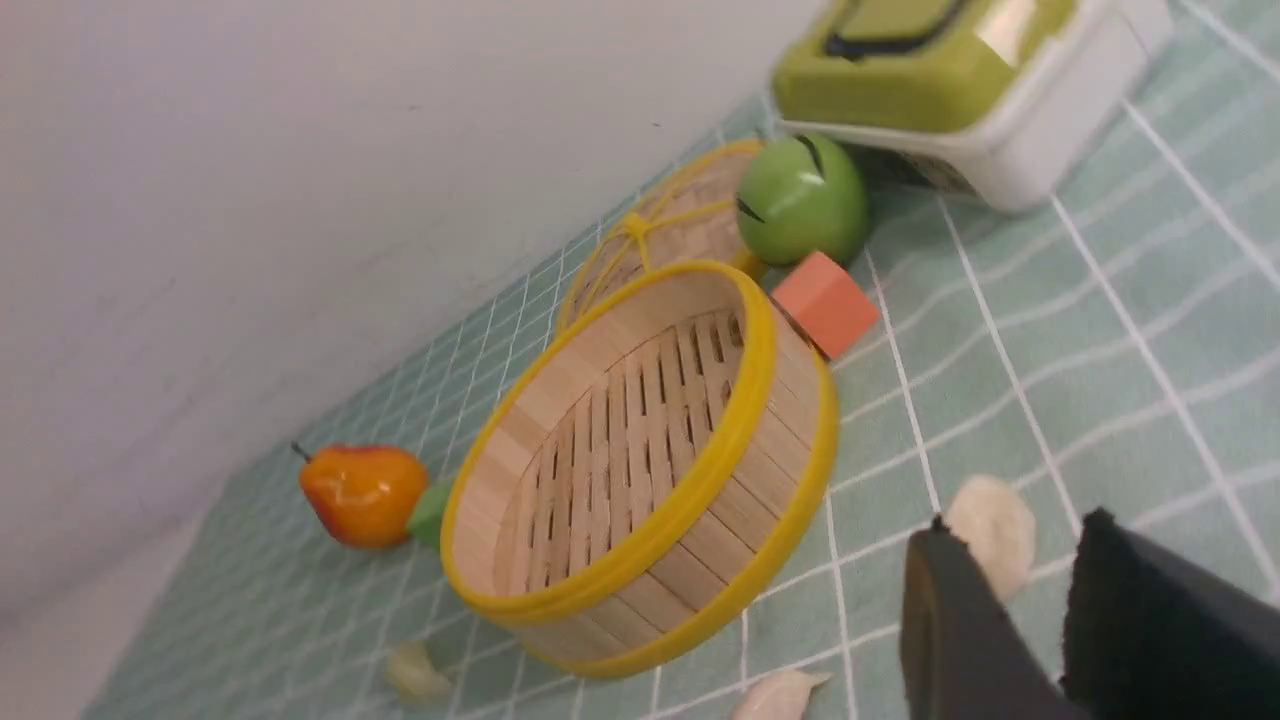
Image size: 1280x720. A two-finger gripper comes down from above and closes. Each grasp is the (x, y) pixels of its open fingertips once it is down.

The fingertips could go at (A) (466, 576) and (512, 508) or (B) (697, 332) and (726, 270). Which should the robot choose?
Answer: B

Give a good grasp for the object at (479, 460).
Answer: [[732, 327], [768, 283]]

